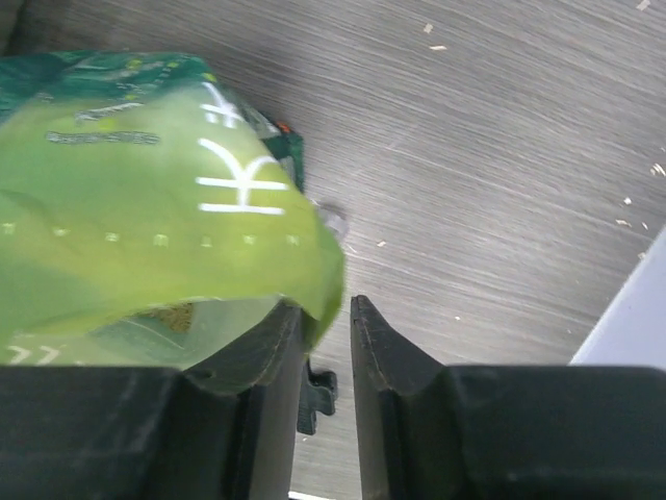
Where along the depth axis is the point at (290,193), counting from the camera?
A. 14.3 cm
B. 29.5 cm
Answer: A.
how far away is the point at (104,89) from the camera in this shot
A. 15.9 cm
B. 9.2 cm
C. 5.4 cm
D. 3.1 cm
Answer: A.
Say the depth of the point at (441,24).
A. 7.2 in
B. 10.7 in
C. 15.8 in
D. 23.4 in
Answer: B.
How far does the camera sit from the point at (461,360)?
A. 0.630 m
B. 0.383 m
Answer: B.
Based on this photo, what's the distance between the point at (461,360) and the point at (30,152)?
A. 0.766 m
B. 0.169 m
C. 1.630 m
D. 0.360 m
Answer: D.
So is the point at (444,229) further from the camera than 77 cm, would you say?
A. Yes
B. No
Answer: B.
